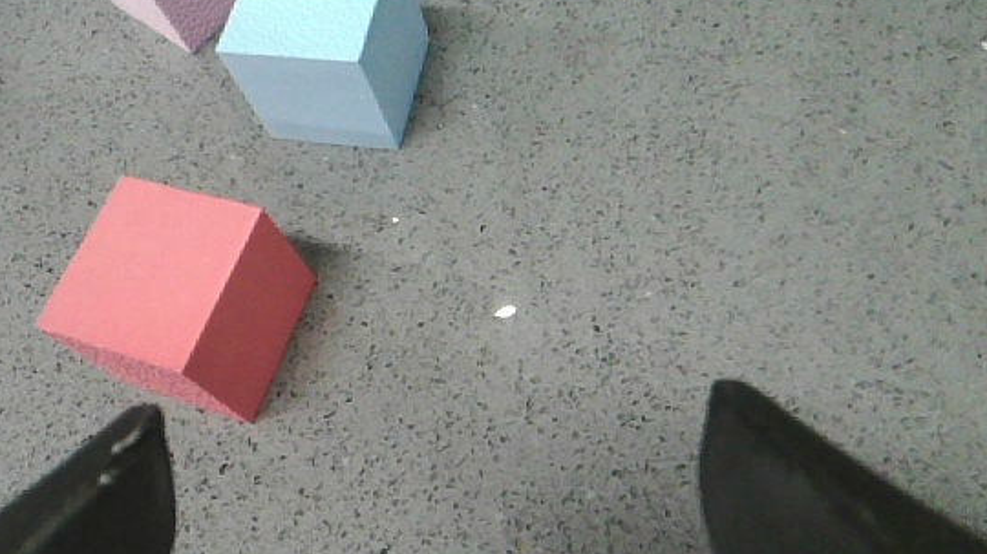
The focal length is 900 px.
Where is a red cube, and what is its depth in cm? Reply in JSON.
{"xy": [180, 293], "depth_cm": 30.0}
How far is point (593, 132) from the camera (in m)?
0.368
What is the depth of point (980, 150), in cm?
33.0
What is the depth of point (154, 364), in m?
0.289
